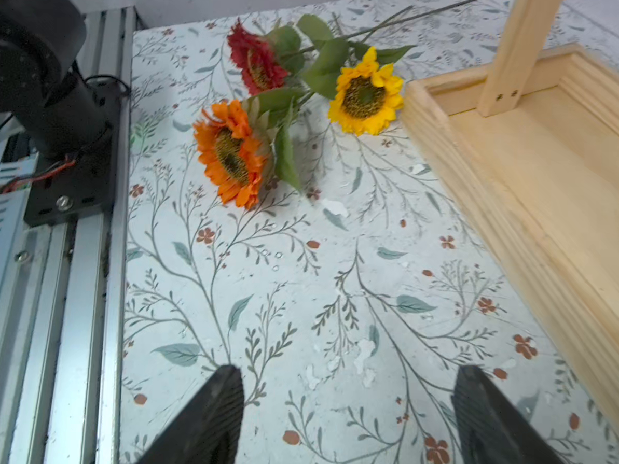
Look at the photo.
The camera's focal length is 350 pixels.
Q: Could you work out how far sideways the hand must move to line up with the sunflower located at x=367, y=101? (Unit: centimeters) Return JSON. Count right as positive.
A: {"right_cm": 1.9}
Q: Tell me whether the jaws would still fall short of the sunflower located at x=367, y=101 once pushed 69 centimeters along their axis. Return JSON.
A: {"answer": false}
